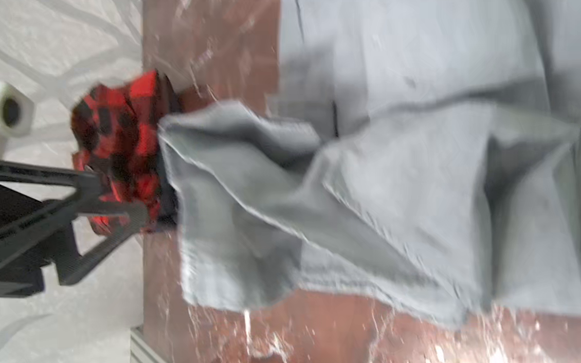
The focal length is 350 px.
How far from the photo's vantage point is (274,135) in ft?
0.746

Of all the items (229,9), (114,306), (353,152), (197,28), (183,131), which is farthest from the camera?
(114,306)

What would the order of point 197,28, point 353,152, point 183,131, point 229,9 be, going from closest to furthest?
point 353,152
point 183,131
point 229,9
point 197,28

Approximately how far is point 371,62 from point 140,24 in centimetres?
74.2

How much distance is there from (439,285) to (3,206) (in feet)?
0.911

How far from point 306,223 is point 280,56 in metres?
0.197

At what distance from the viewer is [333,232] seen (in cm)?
18.3

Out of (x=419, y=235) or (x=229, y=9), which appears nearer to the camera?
(x=419, y=235)

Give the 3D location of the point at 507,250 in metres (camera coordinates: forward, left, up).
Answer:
(0.144, -0.102, -0.030)

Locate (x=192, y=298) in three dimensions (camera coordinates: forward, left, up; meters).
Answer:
(0.191, 0.050, -0.058)

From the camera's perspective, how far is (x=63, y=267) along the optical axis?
11.85 inches

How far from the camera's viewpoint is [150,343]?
66.6 cm

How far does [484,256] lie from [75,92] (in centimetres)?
79.5

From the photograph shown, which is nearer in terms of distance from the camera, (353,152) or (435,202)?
(435,202)

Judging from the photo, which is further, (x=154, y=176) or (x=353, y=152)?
(x=154, y=176)

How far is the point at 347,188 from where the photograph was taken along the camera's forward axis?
18.7cm

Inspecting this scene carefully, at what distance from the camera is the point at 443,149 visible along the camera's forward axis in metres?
0.157

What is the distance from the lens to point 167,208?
1.762ft

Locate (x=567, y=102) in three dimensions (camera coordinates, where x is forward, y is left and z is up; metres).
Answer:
(0.143, -0.128, 0.035)

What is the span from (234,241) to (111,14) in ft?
2.466

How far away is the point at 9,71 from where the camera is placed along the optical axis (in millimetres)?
704

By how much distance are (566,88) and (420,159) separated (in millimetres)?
73

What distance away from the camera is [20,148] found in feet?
2.314
